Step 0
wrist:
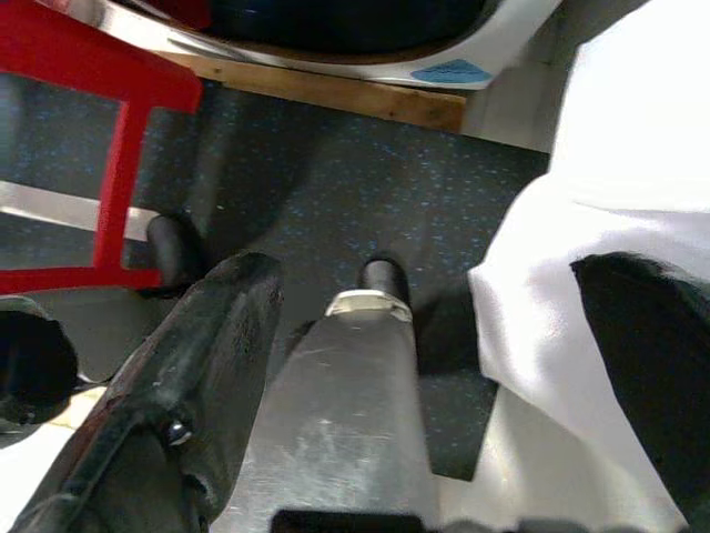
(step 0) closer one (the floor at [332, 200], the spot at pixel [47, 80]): spot at pixel [47, 80]
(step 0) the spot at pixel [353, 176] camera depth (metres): 0.607
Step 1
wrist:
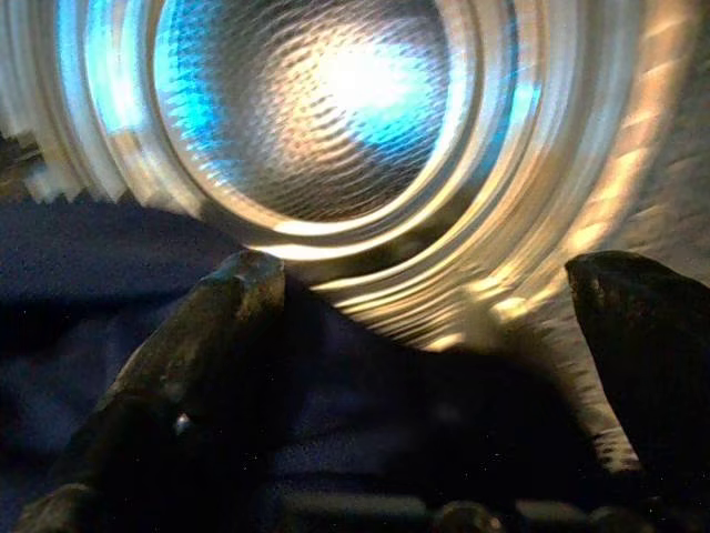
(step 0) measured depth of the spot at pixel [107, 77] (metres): 0.449
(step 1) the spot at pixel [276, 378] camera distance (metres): 0.086
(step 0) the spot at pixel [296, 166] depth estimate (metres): 0.612
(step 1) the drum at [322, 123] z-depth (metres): 0.451
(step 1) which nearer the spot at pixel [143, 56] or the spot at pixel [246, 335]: spot at pixel [246, 335]
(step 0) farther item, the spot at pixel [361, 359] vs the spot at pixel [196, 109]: spot at pixel [196, 109]
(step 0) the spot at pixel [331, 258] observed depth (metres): 0.627
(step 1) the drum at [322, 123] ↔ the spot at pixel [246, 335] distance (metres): 0.407
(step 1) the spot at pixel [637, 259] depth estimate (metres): 0.081
